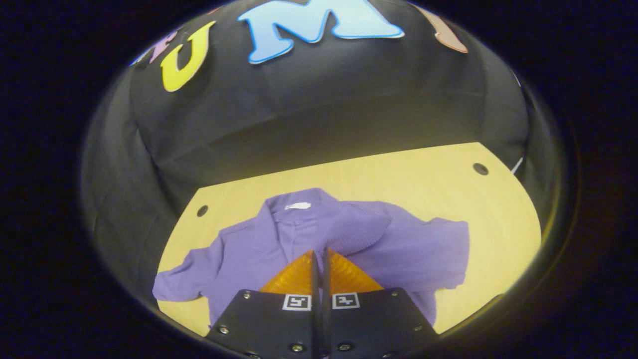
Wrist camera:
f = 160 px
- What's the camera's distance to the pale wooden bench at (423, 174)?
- Around 13.3 in.
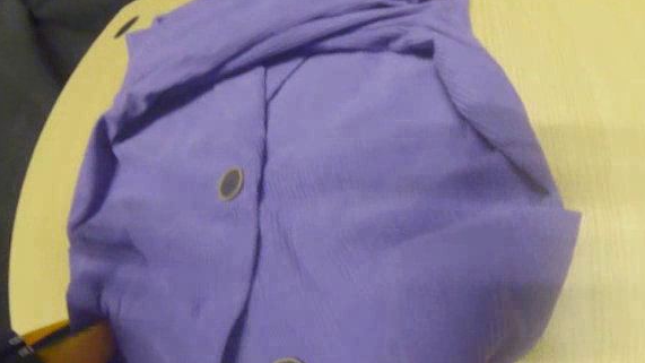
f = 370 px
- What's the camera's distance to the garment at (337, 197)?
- Around 7.3 in.
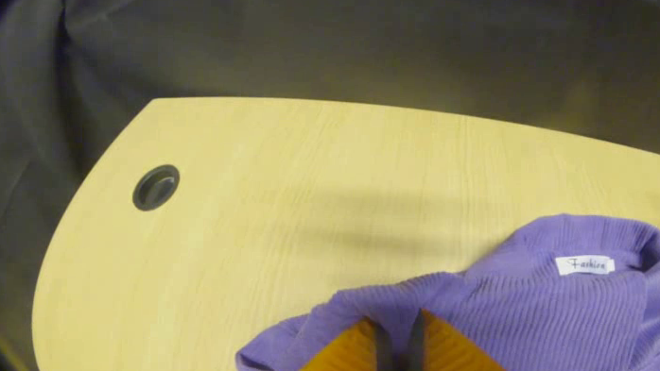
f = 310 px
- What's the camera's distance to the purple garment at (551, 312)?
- Around 4.6 in.
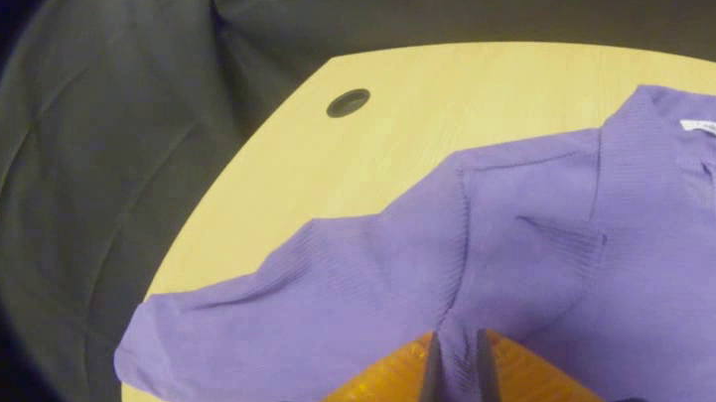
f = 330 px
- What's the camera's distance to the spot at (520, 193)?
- Around 7.0 in.
